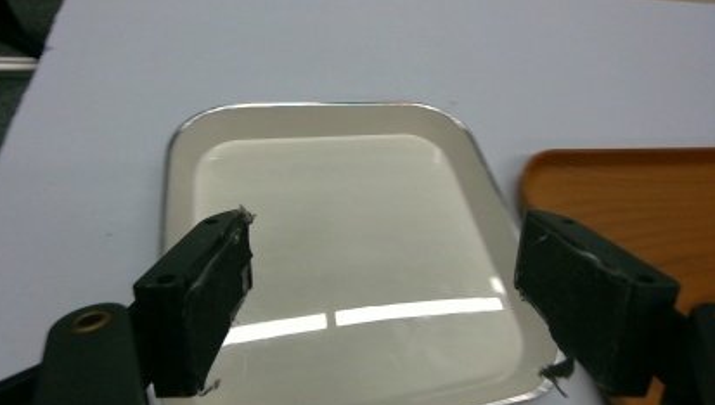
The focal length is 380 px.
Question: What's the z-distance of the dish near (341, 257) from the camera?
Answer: 20.1 cm.

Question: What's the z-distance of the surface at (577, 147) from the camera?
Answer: 26.3 cm.

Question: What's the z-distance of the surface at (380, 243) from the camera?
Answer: 20.6 cm.

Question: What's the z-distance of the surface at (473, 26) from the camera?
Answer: 34.2 cm.

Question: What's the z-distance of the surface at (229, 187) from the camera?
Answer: 21.8 cm.

